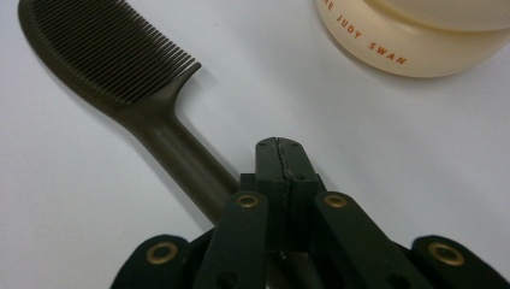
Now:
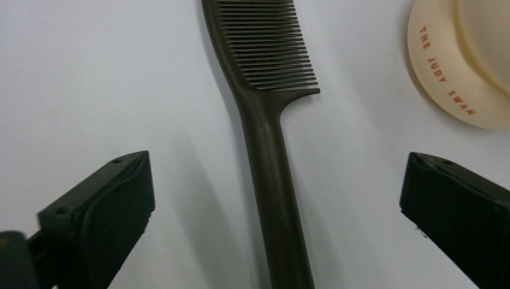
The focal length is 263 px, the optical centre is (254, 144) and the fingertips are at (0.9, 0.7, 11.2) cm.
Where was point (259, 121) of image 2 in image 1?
[154, 126]
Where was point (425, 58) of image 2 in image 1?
[334, 18]
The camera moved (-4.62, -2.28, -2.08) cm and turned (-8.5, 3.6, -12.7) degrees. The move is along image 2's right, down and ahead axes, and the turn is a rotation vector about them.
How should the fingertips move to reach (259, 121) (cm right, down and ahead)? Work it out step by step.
In image 1: (154, 126)
Lens distortion: small
With the camera's turn undone = (154, 126) rotated by (8.5, -3.6, 12.7) degrees = (143, 60)
Disparity in x = 143 - 259 = -116 px
Pixels from centre = 143 - 254 = -111 px
Depth = (focal length × move right - pixels from centre × move ahead) / disparity = (263 × (-4.62) - (-111) × (-2.08)) / (-116) = (-1215.06 - 230.88) / (-116) = -1445.94 / (-116) = 12.5 cm
Right of the camera = (x - centre x) × depth / focal length = (259 - 254) × 12.5 / 263 = 0.2 cm
Down from the camera = (y - centre y) × depth / focal length = (121 - 144) × 12.5 / 263 = -1.1 cm
Offset = (right, down, depth) - fingertips = (0.2, -1.1, 12.5) - (0.9, 0.7, 11.2) = (-0.7, -1.8, 1.3) cm
Would the fingertips close on that exact spot? no
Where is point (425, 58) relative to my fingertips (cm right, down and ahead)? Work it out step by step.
In image 1: (334, 18)
Lens distortion: small
With the camera's turn undone = (334, 18) rotated by (8.5, -3.6, 12.7) degrees = (354, -9)
Disparity in x = 354 - 425 = -71 px
Pixels from centre = 354 - 254 = 100 px
Depth = (focal length × move right - pixels from centre × move ahead) / disparity = (263 × (-4.62) - 100 × (-2.08)) / (-71) = (-1215.06 - (-208)) / (-71) = -1007.06 / (-71) = 14.2 cm
Right of the camera = (x - centre x) × depth / focal length = (425 - 254) × 14.2 / 263 = 9.2 cm
Down from the camera = (y - centre y) × depth / focal length = (58 - 144) × 14.2 / 263 = -4.6 cm
Offset = (right, down, depth) - fingertips = (9.2, -4.6, 14.2) - (0.9, 0.7, 11.2) = (8.3, -5.3, 3.0) cm
Would the fingertips close on that exact spot? no
